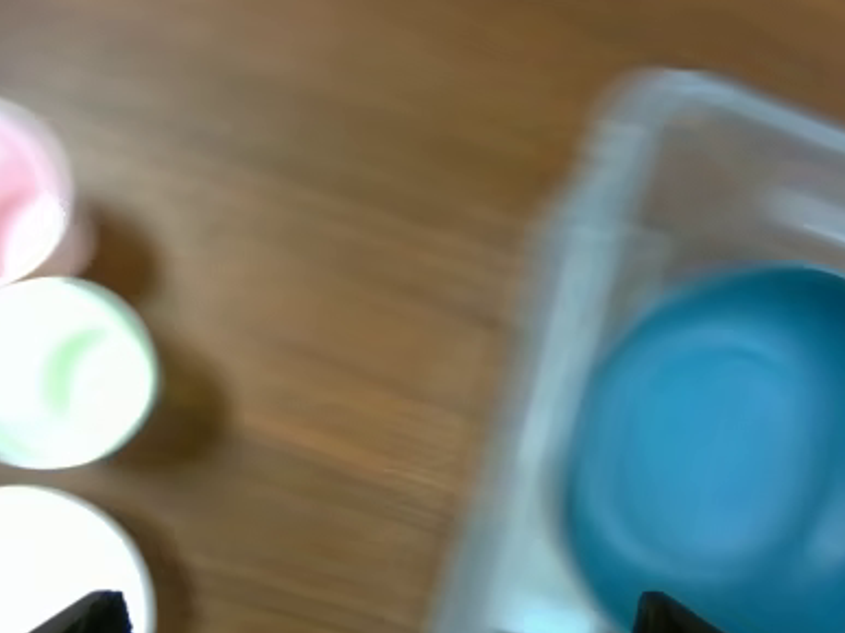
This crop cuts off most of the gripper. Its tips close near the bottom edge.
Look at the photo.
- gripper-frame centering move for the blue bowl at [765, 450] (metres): right: 0.210, down: 0.137
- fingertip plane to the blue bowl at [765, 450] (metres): 0.262
